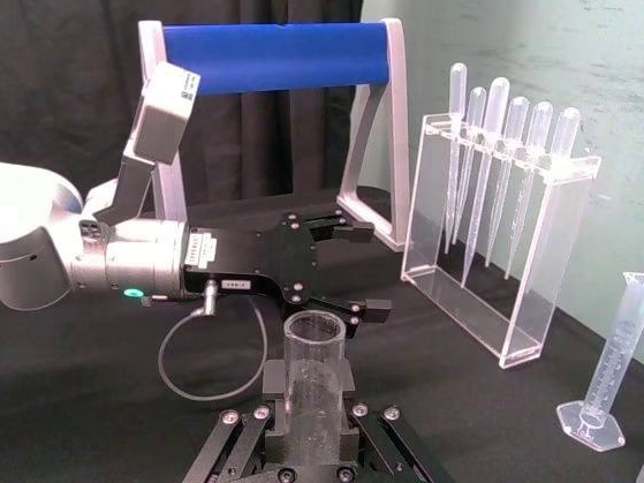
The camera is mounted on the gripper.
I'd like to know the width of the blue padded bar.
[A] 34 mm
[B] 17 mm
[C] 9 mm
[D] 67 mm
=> [D] 67 mm
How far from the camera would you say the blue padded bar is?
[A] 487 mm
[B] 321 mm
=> [A] 487 mm
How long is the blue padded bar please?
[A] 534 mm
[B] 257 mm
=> [B] 257 mm
